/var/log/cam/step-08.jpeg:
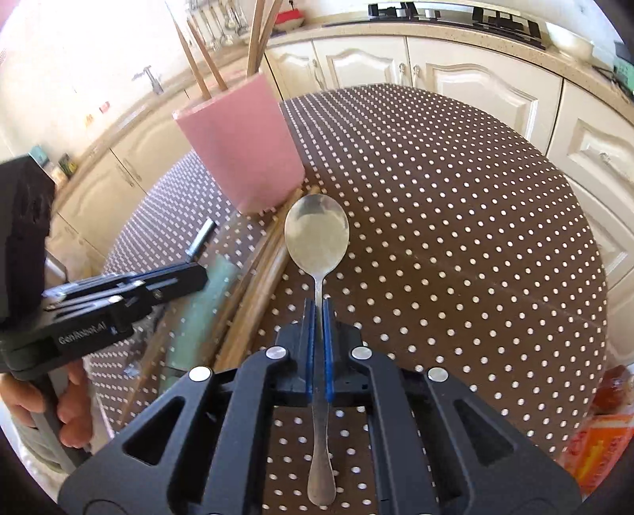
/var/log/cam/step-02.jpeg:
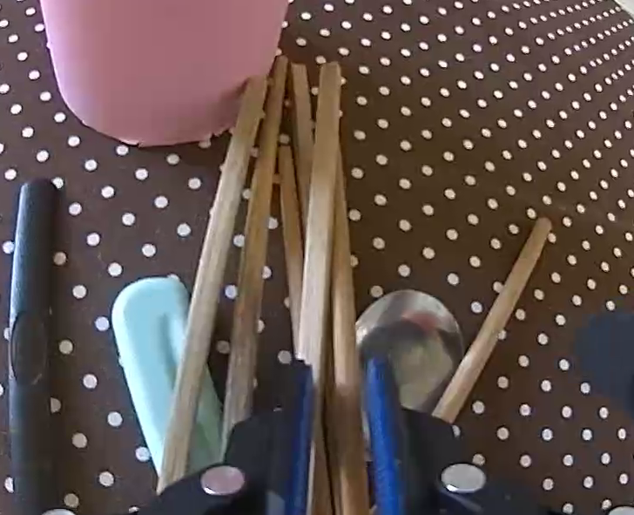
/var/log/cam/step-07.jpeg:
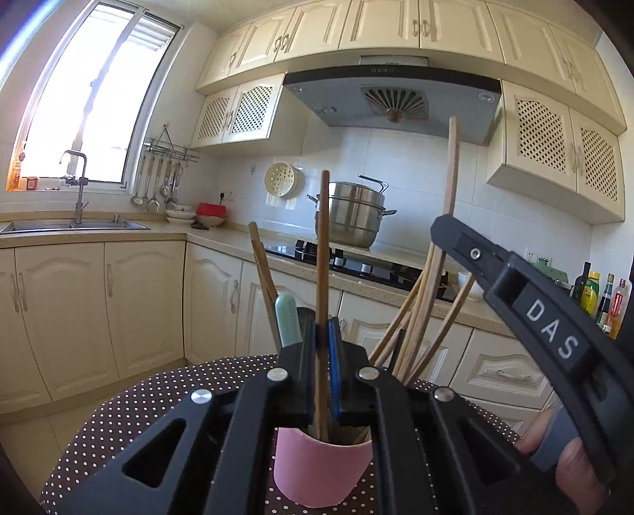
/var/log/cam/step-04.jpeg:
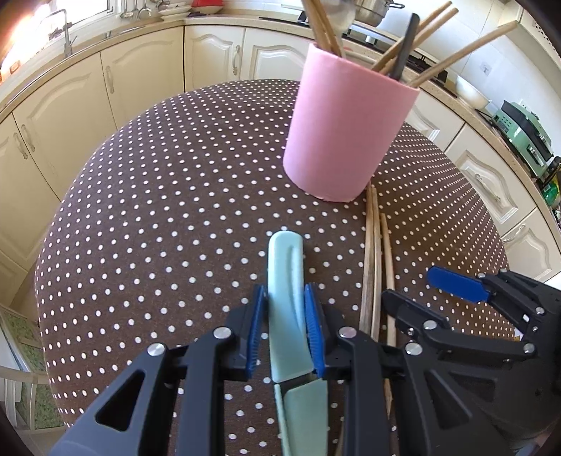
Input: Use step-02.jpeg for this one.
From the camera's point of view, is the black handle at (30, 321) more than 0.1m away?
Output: yes
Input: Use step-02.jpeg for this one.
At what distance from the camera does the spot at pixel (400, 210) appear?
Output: 0.172m or so.
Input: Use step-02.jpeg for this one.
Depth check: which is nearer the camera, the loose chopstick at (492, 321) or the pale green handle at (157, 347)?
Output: The pale green handle is nearer.
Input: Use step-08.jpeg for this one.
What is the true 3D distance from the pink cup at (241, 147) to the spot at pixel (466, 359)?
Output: Looks like 0.200m.
